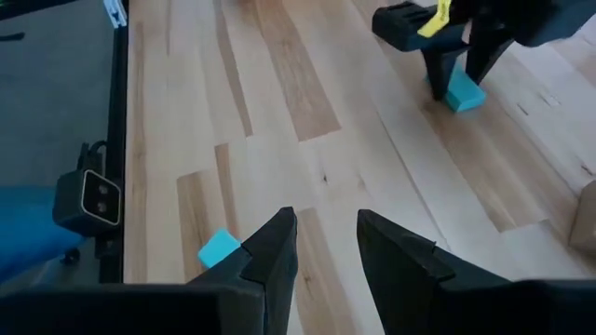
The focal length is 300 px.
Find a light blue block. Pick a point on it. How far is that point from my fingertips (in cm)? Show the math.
Where the fingertips would meet: pixel (331, 220), depth ~ 10.9 cm
Light blue block: pixel (222, 245), depth ~ 23.7 cm
Forward = object depth - fingertip depth = 23.7 - 10.9 = 12.8 cm
Right of the fingertips ~ -7.4 cm
Down from the fingertips ~ 4.1 cm
Distance = sqrt(forward**2 + right**2 + down**2) = sqrt(12.8**2 + (-7.4)**2 + 4.1**2) = 15.3 cm
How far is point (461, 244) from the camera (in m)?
0.25
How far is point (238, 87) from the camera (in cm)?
36.9
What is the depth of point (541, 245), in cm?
24.1
